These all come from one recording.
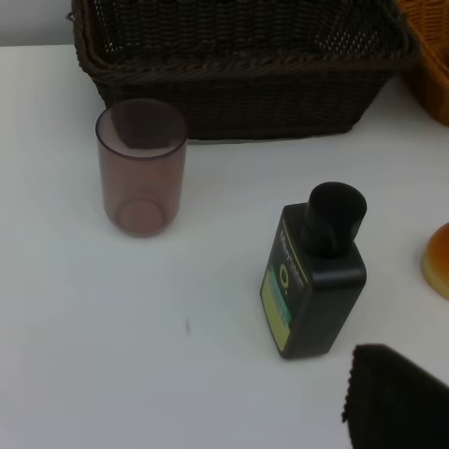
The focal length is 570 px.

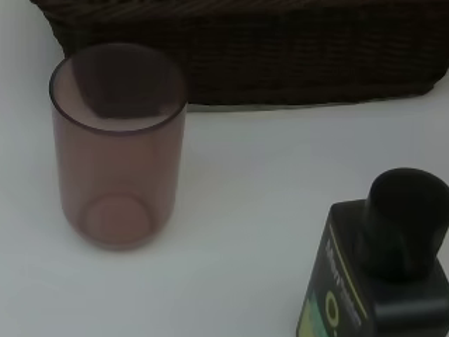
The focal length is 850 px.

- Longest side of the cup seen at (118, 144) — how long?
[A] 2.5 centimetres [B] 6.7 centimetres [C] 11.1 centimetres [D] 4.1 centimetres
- C
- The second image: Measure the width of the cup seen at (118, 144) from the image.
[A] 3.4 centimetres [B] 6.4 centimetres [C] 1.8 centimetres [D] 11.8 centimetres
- B
